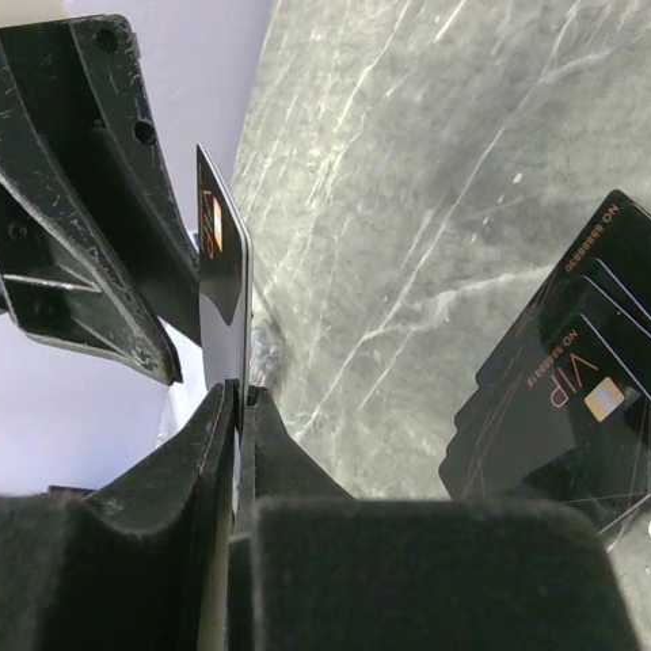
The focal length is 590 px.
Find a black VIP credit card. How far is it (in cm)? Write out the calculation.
Position in the image: (573, 441)
Endpoints: (500, 383), (611, 523)
Size in pixels = sqrt((611 - 500)^2 + (523 - 383)^2) = 179 px
Real size: about 5.7 cm
Distance from the camera = focal length * real size / size in pixels = 590 * 5.7 / 179 = 18.8 cm
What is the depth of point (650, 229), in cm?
16.6
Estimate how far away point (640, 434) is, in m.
0.157
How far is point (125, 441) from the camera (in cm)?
78.4
